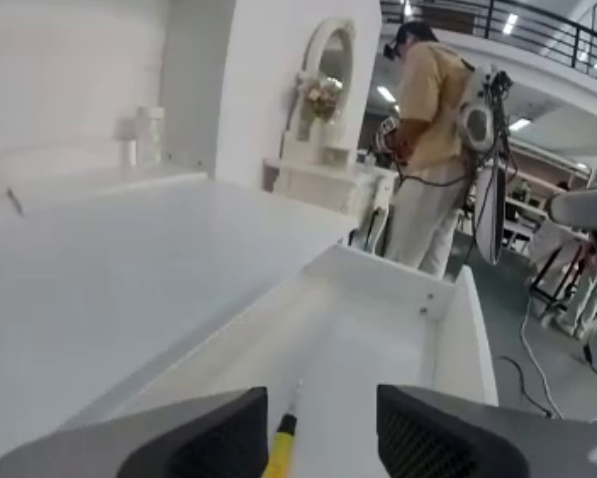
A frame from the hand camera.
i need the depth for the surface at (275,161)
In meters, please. around 1.164 meters
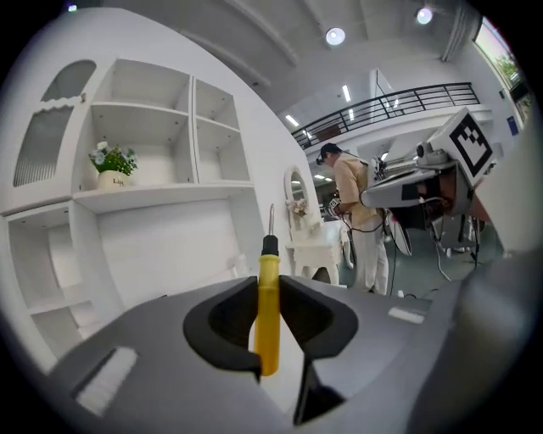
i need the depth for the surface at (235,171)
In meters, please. around 0.692 meters
